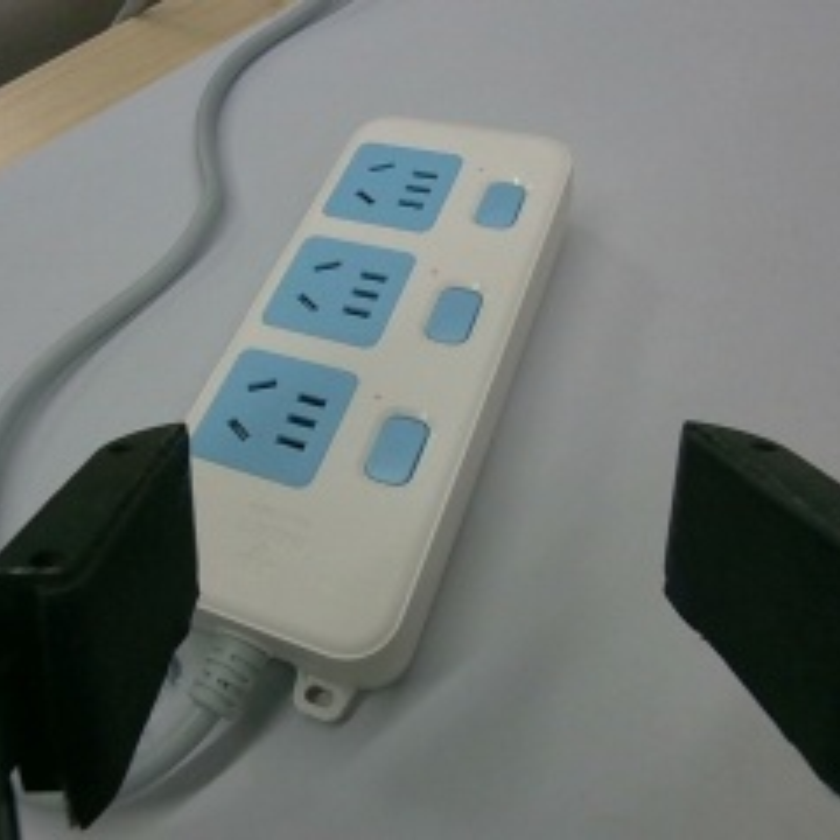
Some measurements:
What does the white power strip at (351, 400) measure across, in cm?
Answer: around 7.1 cm
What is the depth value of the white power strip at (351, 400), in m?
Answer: around 0.188 m
